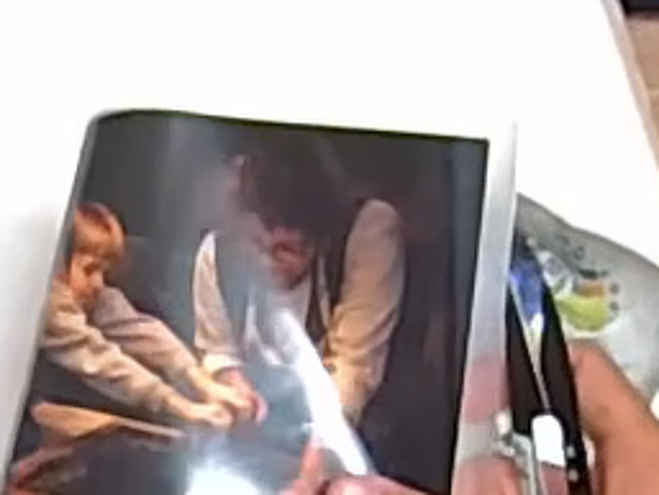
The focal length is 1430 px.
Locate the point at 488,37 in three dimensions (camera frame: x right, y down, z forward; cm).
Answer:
(6.1, -8.2, 57.8)

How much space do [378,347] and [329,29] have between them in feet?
0.673

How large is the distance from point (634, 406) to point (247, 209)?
12.2 centimetres

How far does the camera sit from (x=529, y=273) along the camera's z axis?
0.541 metres

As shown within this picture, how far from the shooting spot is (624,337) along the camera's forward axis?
0.535 metres

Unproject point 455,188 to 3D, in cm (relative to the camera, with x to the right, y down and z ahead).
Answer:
(3.5, -1.7, 41.8)

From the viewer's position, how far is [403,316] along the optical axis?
41.7 centimetres

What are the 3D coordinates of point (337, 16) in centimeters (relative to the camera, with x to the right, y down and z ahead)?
(0.2, -9.3, 58.5)

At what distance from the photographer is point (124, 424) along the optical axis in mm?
408

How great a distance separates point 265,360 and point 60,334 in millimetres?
62

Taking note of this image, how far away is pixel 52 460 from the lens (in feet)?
1.335

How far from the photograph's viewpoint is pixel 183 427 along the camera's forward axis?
408mm

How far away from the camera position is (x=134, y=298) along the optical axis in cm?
41.5

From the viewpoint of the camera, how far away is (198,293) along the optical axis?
16.41 inches

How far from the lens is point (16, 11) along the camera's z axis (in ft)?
1.891
